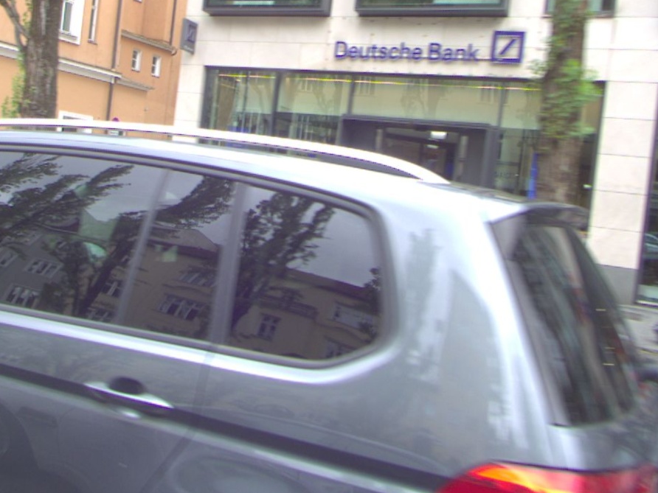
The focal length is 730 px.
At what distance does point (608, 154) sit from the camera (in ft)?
46.9

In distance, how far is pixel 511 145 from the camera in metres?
52.6

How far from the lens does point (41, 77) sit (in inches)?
477

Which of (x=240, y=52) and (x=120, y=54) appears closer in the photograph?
(x=240, y=52)

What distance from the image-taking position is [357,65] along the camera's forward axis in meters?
15.9

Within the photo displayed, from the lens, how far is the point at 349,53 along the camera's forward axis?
1584 centimetres

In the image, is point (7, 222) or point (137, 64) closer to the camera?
point (7, 222)

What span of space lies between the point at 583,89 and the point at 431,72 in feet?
23.5

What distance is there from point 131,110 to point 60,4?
17655 millimetres

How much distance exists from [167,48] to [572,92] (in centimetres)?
2954

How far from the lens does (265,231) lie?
5.95ft

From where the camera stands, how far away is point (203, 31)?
17.1m

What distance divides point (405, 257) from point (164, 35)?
119 ft

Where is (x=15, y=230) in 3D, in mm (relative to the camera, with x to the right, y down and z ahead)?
(-923, -42, 2038)

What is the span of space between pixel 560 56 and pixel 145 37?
2806 centimetres

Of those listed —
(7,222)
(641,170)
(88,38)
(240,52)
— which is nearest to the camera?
(7,222)

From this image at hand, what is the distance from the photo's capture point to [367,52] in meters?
15.7

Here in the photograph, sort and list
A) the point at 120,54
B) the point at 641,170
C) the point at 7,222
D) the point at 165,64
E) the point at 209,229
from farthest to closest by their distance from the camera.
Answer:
1. the point at 165,64
2. the point at 120,54
3. the point at 641,170
4. the point at 7,222
5. the point at 209,229

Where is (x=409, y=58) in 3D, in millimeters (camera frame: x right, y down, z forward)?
(1641, -3802, 15435)

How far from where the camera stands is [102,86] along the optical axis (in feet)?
91.3

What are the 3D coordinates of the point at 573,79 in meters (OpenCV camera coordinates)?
(2.76, -1.85, 8.72)

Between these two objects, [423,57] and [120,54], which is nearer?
[423,57]

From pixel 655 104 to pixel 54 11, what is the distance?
10.9m
